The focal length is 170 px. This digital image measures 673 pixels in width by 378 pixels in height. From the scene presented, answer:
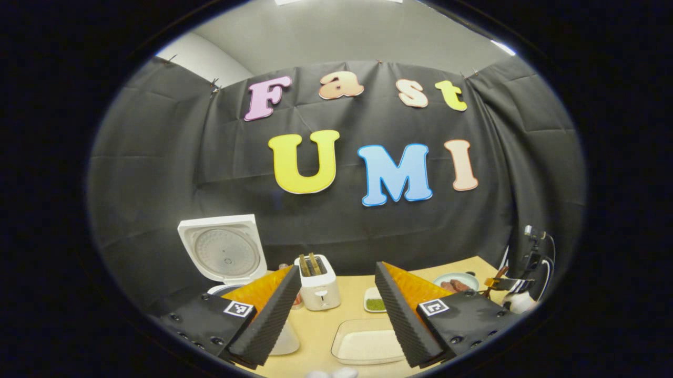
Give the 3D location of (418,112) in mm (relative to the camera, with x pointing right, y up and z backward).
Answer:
(452, 494, -755)

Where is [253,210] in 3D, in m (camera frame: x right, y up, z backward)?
(-0.446, -0.120, -0.812)

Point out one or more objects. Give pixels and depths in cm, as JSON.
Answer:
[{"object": "toaster", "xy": [319, 289], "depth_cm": 45.1}, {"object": "table", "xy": [357, 315], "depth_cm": 42.7}]

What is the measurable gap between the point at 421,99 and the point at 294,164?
0.840 metres

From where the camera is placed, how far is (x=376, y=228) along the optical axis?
30.72 inches

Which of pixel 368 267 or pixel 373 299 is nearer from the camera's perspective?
pixel 373 299

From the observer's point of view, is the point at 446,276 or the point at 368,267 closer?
the point at 446,276

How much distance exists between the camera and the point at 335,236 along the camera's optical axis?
0.797 metres

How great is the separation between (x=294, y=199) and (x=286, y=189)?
0.071m

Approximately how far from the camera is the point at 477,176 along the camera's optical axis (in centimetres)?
71.6

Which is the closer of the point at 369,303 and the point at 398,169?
the point at 369,303

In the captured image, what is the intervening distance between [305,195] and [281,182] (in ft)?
0.469

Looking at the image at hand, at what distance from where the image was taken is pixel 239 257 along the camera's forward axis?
437mm

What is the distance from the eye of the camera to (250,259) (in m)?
0.454

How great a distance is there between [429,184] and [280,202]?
0.760m

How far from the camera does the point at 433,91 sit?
742mm

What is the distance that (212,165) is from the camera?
0.803 m

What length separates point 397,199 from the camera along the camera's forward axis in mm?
764
